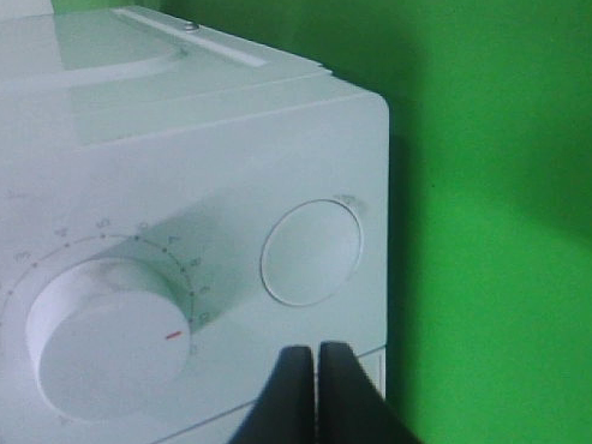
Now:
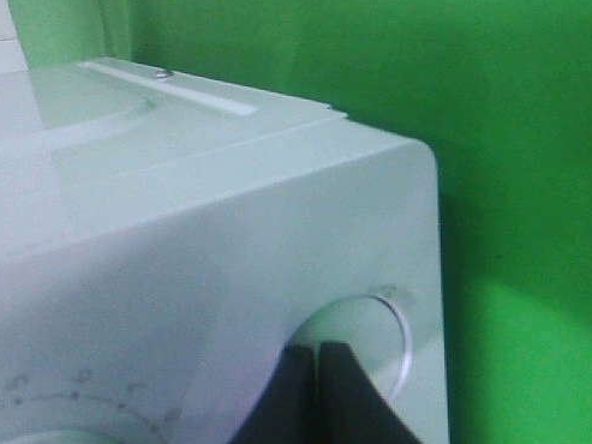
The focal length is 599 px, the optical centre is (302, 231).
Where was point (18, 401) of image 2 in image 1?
[103, 235]
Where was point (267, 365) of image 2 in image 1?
[260, 239]
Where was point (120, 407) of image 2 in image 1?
[163, 251]
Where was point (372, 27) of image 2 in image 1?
[358, 6]
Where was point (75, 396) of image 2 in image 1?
[136, 238]
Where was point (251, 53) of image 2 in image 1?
[266, 15]
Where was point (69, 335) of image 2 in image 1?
[136, 198]
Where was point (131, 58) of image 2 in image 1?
[159, 7]
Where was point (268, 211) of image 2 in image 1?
[269, 133]
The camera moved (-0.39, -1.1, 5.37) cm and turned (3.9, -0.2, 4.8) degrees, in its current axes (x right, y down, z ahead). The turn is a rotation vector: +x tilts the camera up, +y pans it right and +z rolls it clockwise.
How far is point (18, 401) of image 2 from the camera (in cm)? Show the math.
Same point in image 1: (103, 235)
Lens distortion: small
With the camera's turn undone = (103, 235) rotated by (-3.9, 0.2, -4.8) degrees = (107, 292)
Shift in y = 292 - 401 = -109 px
Pixels from centre = 292 - 231 = 61 px
Depth = (focal length * move down - pixels from centre * move ahead) / shift = (599 * (-1.1) - 61 * 5.37) / (-109) = (-658.9 - 327.57) / (-109) = -986.47 / (-109) = 9.1 cm
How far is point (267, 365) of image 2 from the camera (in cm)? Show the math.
Same point in image 1: (260, 239)
Lens distortion: small
With the camera's turn undone = (260, 239) rotated by (-3.9, 0.2, -4.8) degrees = (264, 283)
Shift in y = 283 - 365 = -82 px
Pixels from centre = 283 - 231 = 52 px
Depth = (focal length * move down - pixels from centre * move ahead) / shift = (599 * (-1.1) - 52 * 5.37) / (-82) = (-658.9 - 279.24) / (-82) = -938.14 / (-82) = 11.4 cm
